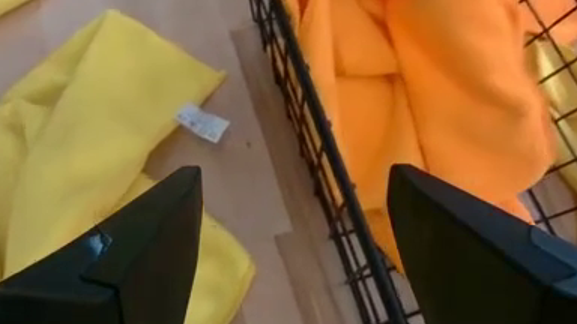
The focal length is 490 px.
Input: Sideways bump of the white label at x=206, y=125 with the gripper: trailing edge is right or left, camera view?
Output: right
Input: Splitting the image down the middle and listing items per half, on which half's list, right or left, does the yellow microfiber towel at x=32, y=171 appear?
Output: left
